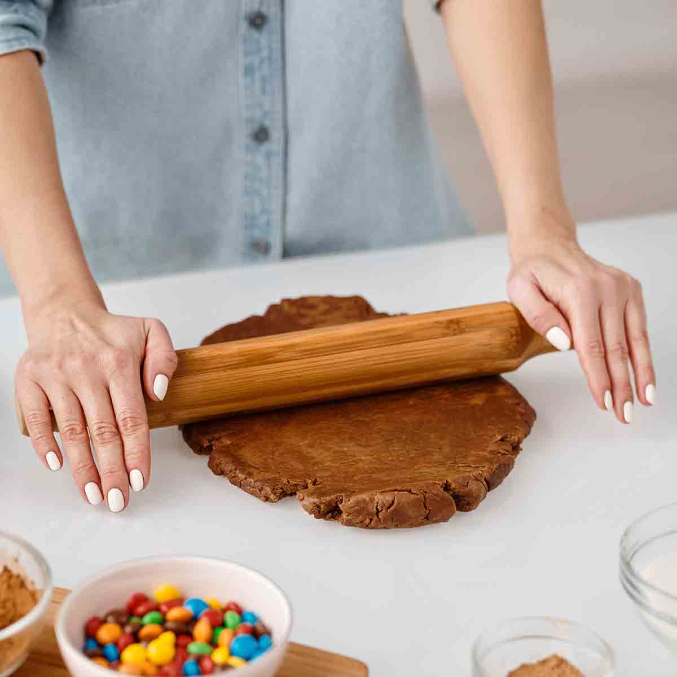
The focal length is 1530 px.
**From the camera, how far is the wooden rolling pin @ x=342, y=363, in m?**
It's 1.144 meters away.

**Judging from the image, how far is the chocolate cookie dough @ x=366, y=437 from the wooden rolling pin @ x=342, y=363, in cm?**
Estimated: 6.0 centimeters.

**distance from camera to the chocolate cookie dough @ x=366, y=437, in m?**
1.124 meters.

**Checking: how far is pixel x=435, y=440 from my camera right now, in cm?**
Looks like 111.8 centimeters.

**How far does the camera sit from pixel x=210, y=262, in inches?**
It's about 59.6 inches away.

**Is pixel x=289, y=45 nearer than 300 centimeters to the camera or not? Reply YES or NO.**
YES

